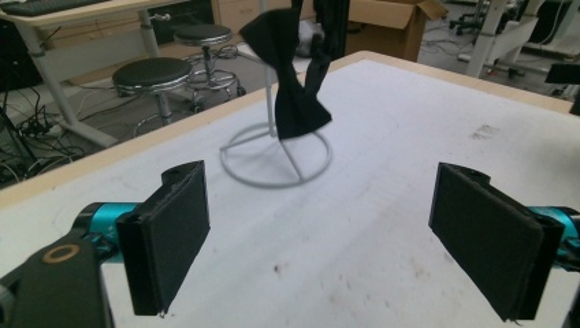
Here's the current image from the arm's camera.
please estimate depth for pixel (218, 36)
1.56 meters

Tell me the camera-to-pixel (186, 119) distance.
0.48 meters

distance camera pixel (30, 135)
1.51 meters

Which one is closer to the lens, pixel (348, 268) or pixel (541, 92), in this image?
pixel (348, 268)

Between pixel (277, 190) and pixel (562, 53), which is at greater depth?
pixel (562, 53)

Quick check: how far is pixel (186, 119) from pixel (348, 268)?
0.35 meters

